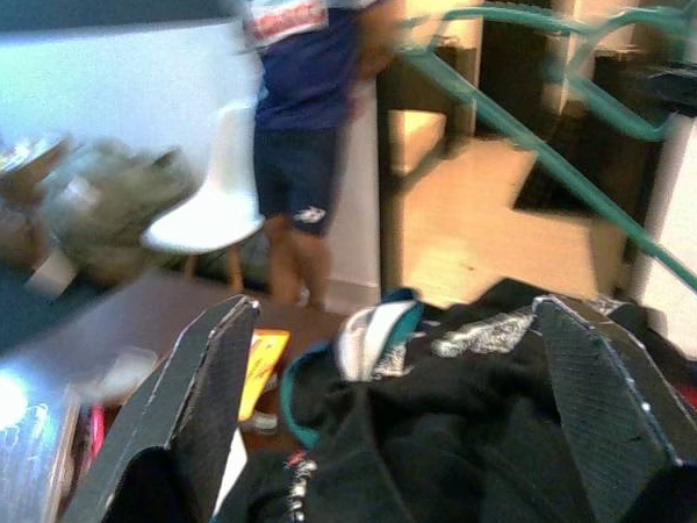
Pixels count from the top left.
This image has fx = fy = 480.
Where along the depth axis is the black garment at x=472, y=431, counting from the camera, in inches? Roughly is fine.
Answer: 10 inches.
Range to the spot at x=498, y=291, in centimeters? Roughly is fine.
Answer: 46 centimeters.
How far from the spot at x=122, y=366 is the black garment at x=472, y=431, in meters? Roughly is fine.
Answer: 0.38 meters.
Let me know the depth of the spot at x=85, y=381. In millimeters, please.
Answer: 476 millimeters.
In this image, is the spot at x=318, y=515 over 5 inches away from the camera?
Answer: Yep.
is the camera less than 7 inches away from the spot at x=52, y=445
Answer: Nope.
